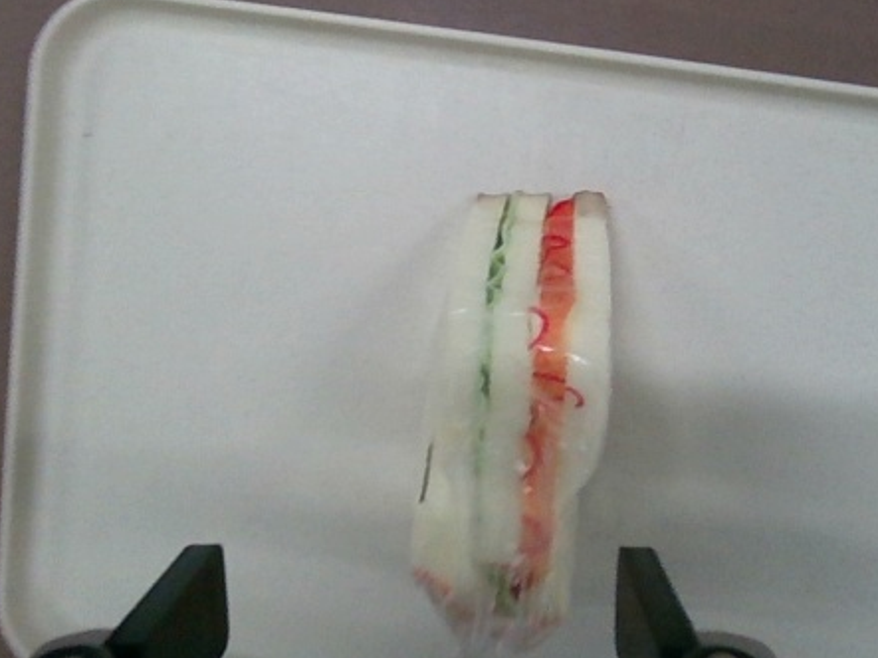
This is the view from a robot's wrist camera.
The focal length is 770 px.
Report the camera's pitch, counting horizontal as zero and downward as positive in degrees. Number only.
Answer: 80
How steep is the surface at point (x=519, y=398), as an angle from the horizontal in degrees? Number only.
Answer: 19
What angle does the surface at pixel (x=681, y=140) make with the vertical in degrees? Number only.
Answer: 90
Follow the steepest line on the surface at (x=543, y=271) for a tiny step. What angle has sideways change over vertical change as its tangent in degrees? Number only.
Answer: 30
